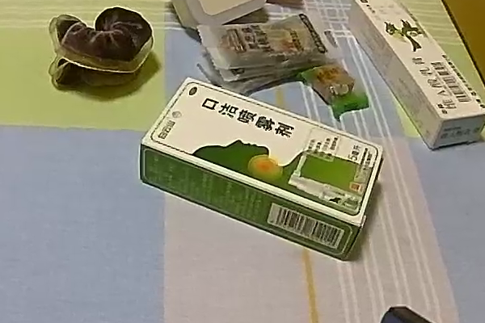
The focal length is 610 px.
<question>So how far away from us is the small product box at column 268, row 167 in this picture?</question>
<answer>294 millimeters</answer>
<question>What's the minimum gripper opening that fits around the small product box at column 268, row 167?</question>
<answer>63 millimeters</answer>
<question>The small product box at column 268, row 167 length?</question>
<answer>115 millimeters</answer>
